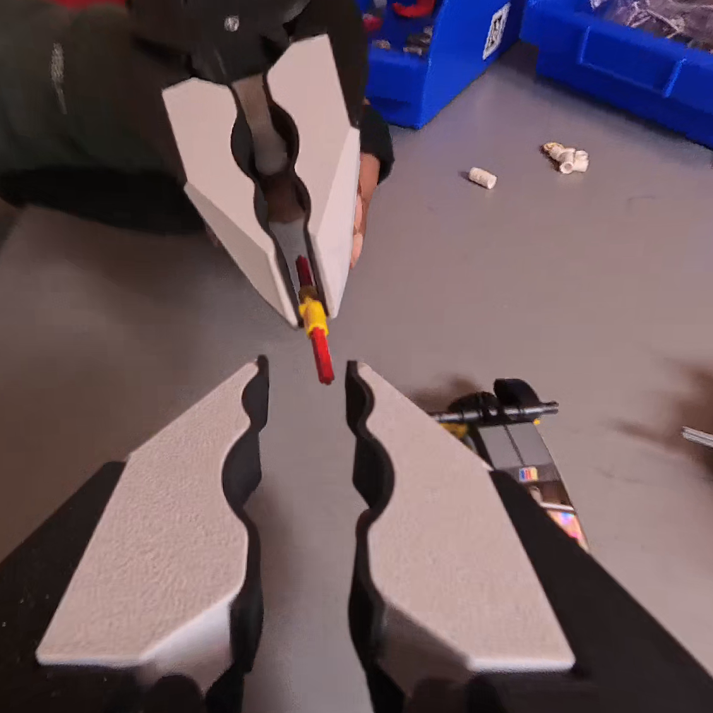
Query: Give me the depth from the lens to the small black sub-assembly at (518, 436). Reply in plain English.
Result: 7.4 inches from the camera.
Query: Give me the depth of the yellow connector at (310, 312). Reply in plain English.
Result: 6.7 inches from the camera.
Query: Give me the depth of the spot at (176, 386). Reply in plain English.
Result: 9.2 inches from the camera.
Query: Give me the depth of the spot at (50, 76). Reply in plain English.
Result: 11.5 inches from the camera.
